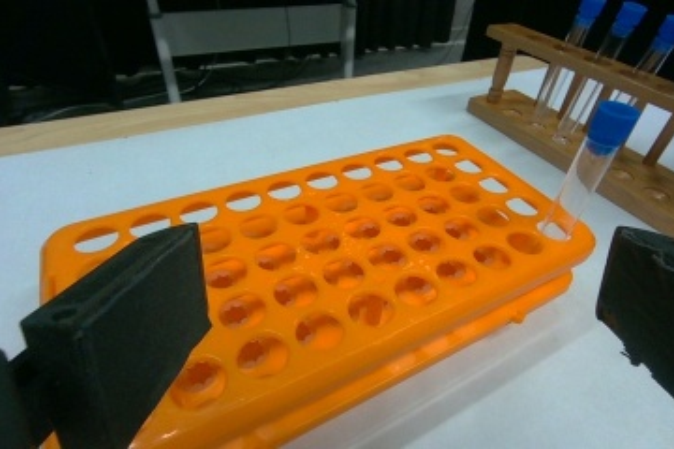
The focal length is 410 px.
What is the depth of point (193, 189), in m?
0.293
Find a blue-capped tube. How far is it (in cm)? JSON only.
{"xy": [615, 118], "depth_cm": 16.2}
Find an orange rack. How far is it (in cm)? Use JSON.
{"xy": [379, 253], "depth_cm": 19.2}
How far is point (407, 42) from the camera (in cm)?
245.0
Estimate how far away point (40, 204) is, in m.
0.268
